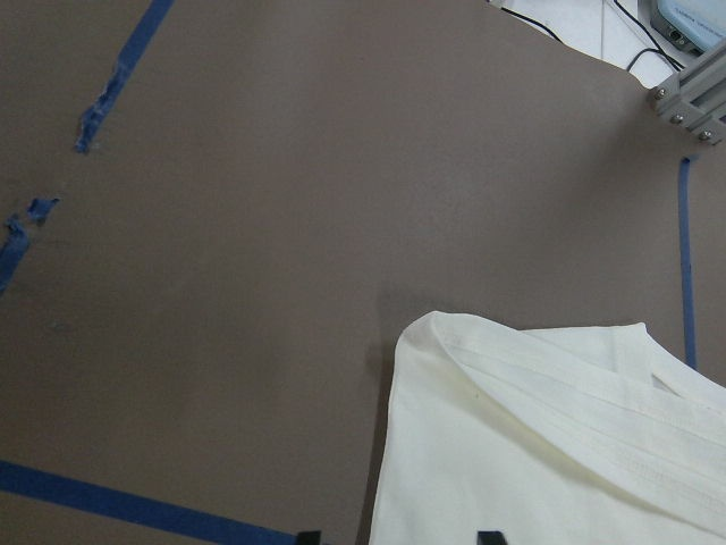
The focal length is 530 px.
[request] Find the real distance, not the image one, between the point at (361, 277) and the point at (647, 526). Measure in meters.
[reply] 0.22 m
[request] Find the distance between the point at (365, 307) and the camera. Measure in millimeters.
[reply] 285 mm
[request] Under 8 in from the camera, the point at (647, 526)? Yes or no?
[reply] no
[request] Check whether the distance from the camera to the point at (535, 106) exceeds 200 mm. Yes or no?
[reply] yes
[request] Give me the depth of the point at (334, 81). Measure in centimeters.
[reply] 33 cm
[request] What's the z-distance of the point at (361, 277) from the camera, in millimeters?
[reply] 291 mm
